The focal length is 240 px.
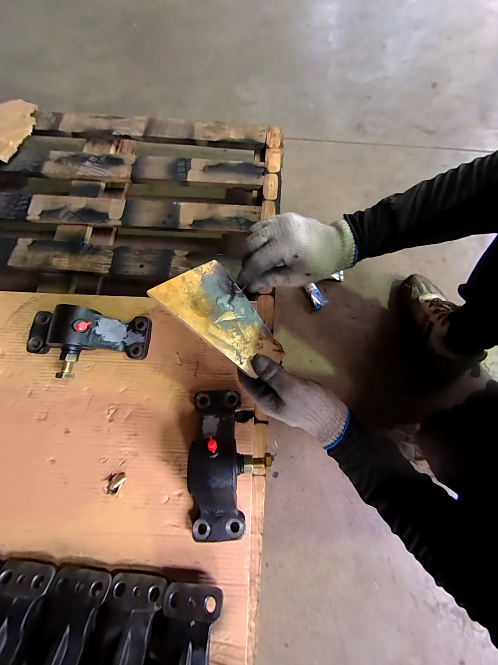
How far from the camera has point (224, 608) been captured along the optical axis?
0.359m

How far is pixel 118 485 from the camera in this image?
1.285 ft

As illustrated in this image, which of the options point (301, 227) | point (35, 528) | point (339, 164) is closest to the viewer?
point (301, 227)

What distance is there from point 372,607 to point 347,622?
2.21 inches

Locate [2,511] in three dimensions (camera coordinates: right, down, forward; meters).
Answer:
(-0.394, 0.287, 0.378)

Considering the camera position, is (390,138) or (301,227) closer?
(301,227)

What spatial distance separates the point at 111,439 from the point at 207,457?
0.201 m

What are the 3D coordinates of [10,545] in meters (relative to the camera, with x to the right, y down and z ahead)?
(-0.369, 0.330, 0.366)

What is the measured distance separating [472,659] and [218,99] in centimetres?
146.7

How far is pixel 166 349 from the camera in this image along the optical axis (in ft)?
1.506

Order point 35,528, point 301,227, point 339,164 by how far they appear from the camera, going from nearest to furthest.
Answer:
point 301,227 → point 35,528 → point 339,164

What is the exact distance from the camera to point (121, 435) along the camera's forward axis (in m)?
0.416

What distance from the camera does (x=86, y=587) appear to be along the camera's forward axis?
1.133 ft

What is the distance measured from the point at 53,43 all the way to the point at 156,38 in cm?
34.6

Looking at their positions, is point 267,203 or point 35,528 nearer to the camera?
point 35,528

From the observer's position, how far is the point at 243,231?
54.1 centimetres

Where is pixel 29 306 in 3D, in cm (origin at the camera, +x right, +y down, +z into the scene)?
(-44.2, -5.3, 47.6)

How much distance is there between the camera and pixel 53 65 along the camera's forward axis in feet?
2.616

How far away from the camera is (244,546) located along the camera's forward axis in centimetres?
37.6

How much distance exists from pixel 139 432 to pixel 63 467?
5.21 inches

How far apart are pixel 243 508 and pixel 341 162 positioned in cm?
92.6

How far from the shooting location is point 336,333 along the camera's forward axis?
0.597m

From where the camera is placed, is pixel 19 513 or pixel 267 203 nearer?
pixel 19 513
